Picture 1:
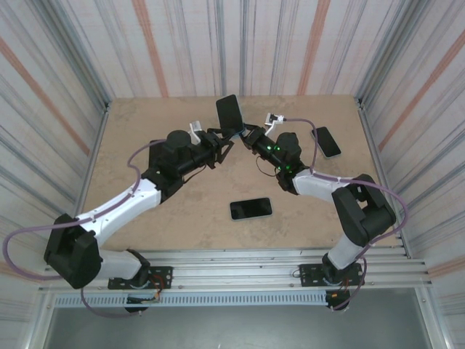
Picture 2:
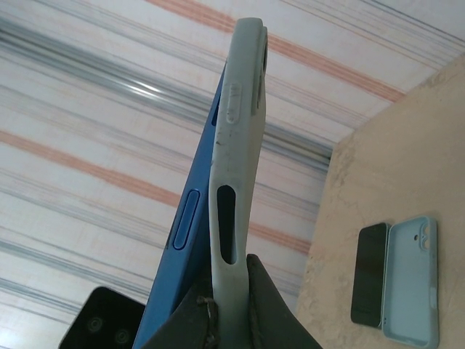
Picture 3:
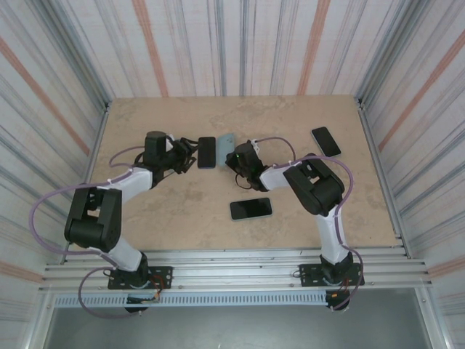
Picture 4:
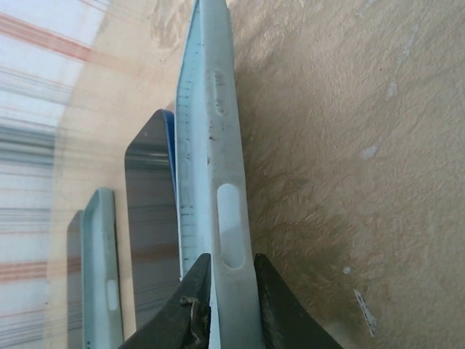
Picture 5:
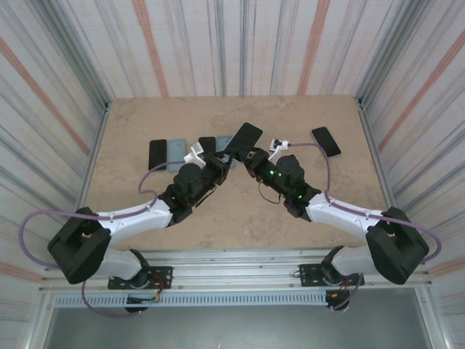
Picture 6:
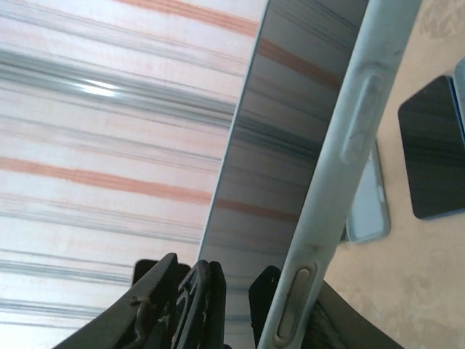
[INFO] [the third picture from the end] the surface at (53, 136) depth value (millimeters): 605
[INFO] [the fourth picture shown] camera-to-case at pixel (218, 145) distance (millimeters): 83
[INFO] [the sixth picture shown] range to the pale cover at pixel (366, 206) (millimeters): 392
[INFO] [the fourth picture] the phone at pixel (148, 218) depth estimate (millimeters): 182
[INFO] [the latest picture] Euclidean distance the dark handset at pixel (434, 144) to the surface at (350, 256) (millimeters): 196
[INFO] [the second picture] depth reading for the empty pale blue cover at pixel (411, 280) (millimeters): 347
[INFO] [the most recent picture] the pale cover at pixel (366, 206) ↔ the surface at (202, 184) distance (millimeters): 458
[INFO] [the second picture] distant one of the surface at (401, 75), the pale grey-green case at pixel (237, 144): surface at (401, 75)
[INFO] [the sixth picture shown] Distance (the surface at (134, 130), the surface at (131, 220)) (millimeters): 241
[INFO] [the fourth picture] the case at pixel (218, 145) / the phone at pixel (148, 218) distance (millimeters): 117
